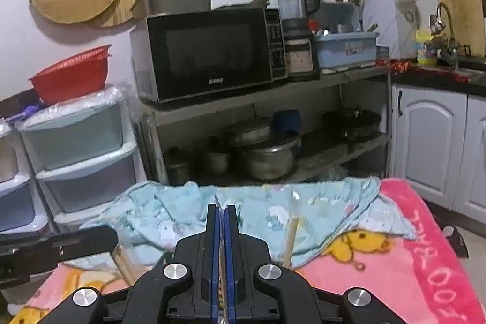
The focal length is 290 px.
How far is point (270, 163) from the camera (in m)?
1.049
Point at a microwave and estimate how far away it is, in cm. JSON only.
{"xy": [198, 54], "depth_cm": 83.6}
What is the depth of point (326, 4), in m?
1.210
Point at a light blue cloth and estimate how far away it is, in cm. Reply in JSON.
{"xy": [151, 215], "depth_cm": 62.7}
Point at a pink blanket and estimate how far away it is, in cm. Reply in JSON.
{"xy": [419, 278], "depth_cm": 35.2}
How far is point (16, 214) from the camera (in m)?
0.759
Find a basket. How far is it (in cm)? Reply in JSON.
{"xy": [78, 75], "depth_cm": 74.5}
